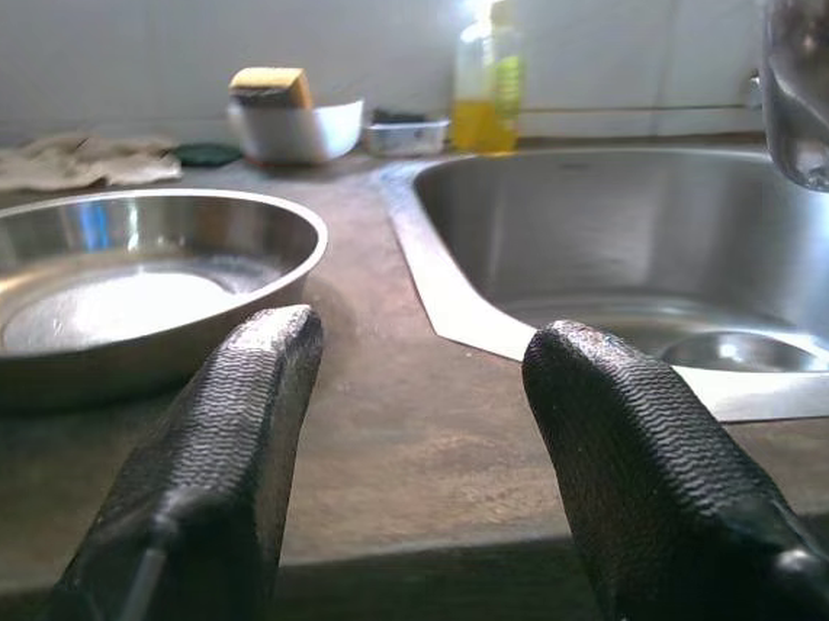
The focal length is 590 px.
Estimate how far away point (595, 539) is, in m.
0.075
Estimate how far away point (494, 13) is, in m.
0.592
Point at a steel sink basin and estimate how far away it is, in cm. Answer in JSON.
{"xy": [690, 251], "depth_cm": 66.6}
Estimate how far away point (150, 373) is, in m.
0.202
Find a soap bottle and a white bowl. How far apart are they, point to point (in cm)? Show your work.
Soap bottle: pixel (489, 73), depth ~ 60.5 cm
White bowl: pixel (278, 135), depth ~ 55.5 cm
Difference in the image plane ~ 22.2 cm
Depth difference = 60.5 - 55.5 = 5.0 cm
Total distance = sqrt(difference in the image plane**2 + depth difference**2) = sqrt(22.2**2 + 5.0**2) = 22.8 cm
